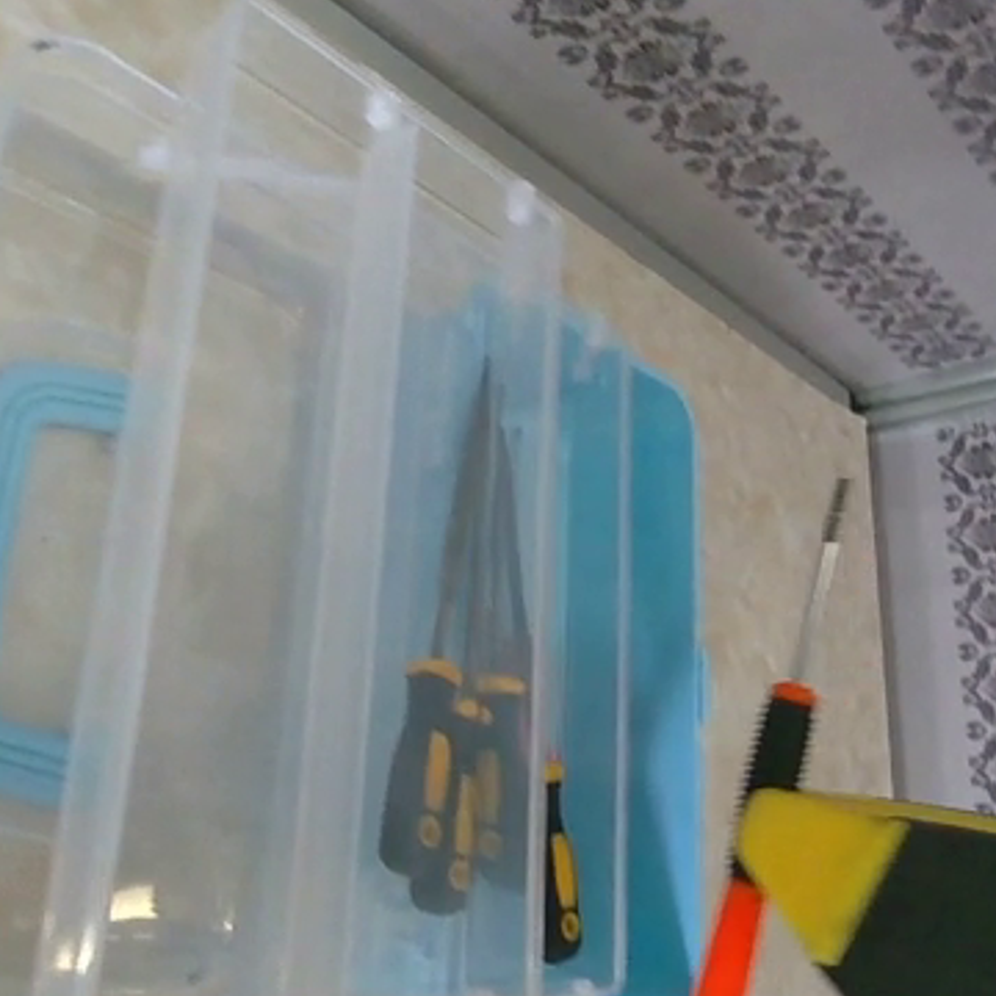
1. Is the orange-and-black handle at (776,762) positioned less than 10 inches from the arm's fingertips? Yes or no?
yes
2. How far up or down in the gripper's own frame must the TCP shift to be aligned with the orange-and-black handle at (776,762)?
down: 3.8 inches
